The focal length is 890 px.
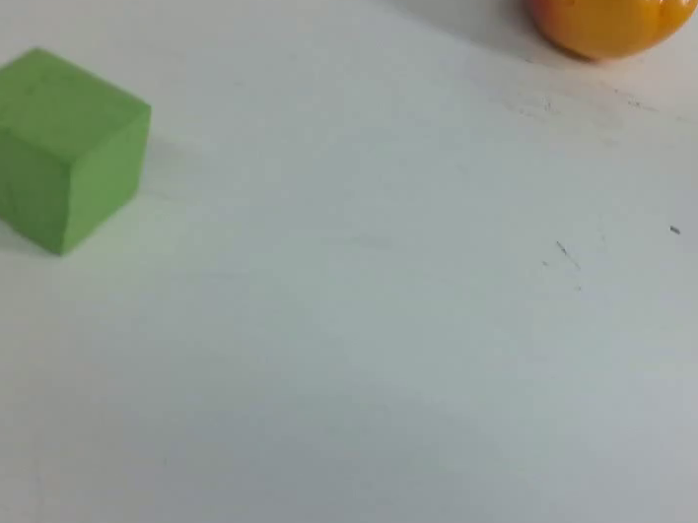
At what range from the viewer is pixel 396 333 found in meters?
0.265

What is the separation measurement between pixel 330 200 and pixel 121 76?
0.082 meters

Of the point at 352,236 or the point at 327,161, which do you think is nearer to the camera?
the point at 352,236

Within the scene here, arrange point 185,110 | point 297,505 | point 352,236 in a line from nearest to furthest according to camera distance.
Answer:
1. point 297,505
2. point 352,236
3. point 185,110

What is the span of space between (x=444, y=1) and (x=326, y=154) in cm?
14.3

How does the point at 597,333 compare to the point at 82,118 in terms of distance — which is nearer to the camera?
the point at 82,118

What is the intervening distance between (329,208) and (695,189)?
17.4 cm

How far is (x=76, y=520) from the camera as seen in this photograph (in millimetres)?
200

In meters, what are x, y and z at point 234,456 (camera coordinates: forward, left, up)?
(0.222, 0.028, -0.048)

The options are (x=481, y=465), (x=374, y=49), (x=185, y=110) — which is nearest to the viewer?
(x=481, y=465)

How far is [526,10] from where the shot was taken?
438 mm

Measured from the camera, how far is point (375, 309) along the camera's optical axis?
269 millimetres

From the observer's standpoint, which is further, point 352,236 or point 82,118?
point 352,236

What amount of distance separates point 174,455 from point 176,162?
10.7cm

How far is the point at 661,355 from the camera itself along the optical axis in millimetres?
292

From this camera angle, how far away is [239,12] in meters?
0.361

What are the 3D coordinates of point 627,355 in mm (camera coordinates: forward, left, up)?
(287, -92, -31)

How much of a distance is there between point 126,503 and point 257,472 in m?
0.031

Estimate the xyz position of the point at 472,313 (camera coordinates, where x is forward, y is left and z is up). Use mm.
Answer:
(279, -39, -17)

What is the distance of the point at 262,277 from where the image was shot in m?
0.266

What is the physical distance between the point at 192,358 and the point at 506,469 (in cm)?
9.0

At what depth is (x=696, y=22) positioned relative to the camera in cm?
49.9

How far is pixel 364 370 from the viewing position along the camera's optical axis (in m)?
0.252
